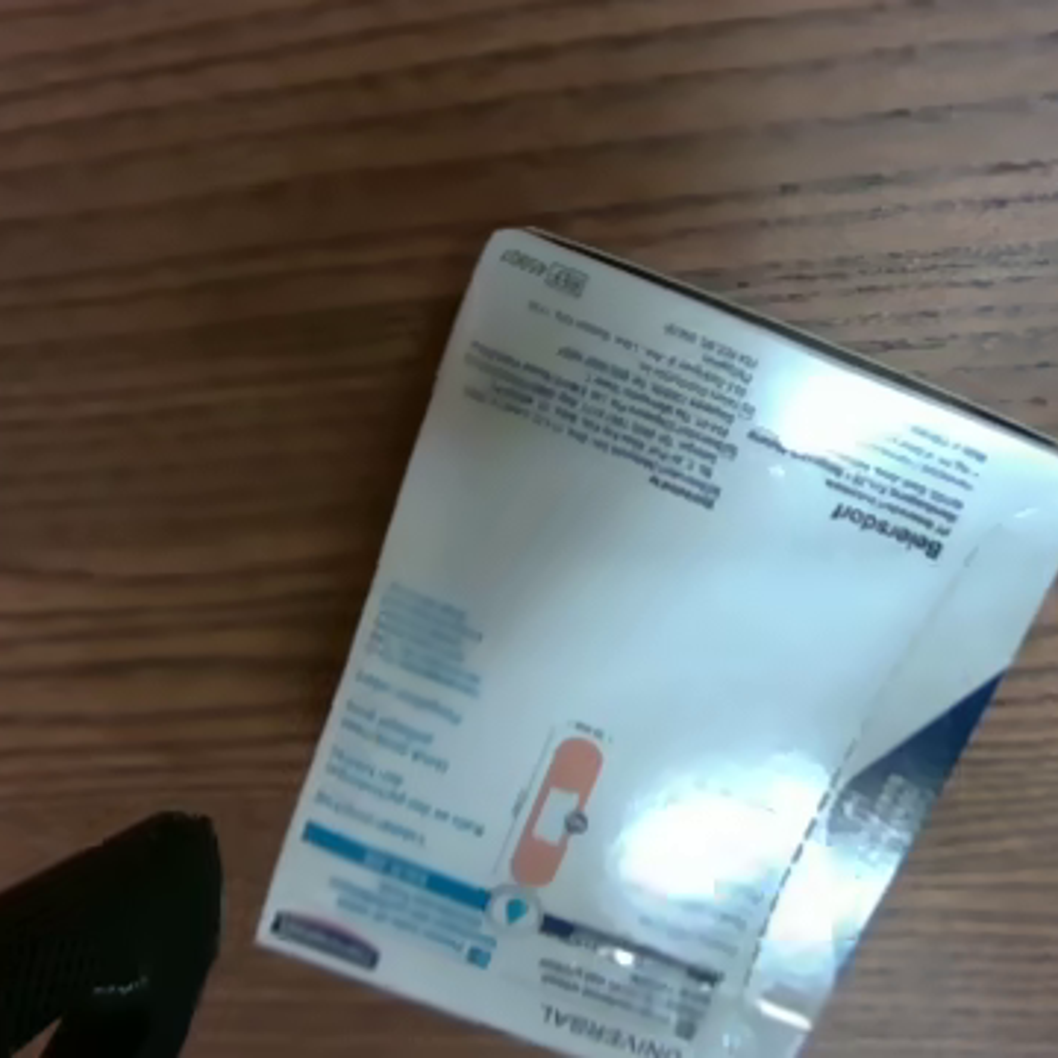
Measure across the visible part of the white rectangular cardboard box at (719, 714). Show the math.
Real size: about 7.9 cm
Opposite edges: (374, 577), (934, 800)
Size in pixels = sqrt((934 - 374)^2 + (800 - 577)^2) = 603 px
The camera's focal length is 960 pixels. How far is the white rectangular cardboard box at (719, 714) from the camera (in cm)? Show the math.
Depth = focal length * real size / size in pixels = 960 * 7.9 / 603 = 12.6 cm
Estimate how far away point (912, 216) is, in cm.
14.3
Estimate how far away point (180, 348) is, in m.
0.155
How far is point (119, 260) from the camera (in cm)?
15.2
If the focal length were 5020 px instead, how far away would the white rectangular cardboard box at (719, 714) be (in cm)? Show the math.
Depth = focal length * real size / size in pixels = 5020 * 7.9 / 603 = 65.8 cm
